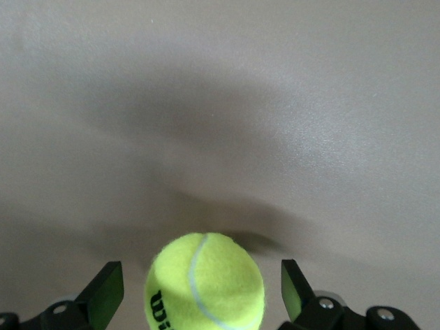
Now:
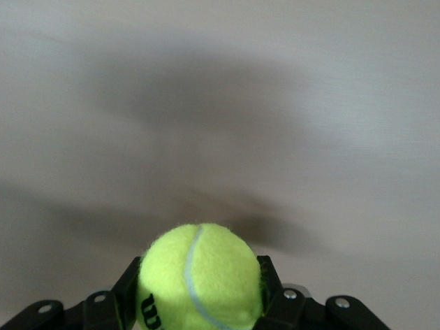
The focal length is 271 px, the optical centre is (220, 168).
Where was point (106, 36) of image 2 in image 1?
[42, 33]
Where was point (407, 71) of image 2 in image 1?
[320, 83]
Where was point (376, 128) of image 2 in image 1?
[295, 134]
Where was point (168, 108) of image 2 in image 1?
[101, 105]
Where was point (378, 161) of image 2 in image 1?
[297, 165]
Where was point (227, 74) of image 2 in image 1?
[157, 76]
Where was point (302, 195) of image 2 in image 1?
[227, 196]
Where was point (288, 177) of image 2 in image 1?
[214, 178]
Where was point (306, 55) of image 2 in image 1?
[230, 63]
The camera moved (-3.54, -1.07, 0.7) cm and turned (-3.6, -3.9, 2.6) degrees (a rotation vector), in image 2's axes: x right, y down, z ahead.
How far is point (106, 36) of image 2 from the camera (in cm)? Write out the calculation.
In image 1: (42, 33)
Lens distortion: small
Without the rotation = (42, 33) rotated by (3.6, 3.9, -2.6) degrees = (56, 25)
Disparity in x = 56 − 106 = -50 px
Pixels from centre = 56 − 220 = -164 px
Depth = (focal length × move right − pixels from centre × move ahead) ÷ disparity = (271 × (-3.54) − (-164) × 0.7) ÷ (-50) = (-959.34 − (-114.8)) ÷ (-50) = -844.54 ÷ (-50) = 16.9 cm
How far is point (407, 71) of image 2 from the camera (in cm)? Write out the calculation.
In image 1: (320, 83)
Lens distortion: small
Without the rotation = (320, 83) rotated by (3.6, 3.9, -2.6) degrees = (340, 56)
Disparity in x = 340 − 407 = -67 px
Pixels from centre = 340 − 220 = 120 px
Depth = (focal length × move right − pixels from centre × move ahead) ÷ disparity = (271 × (-3.54) − 120 × 0.7) ÷ (-67) = (-959.34 − 84) ÷ (-67) = -1043.34 ÷ (-67) = 15.6 cm
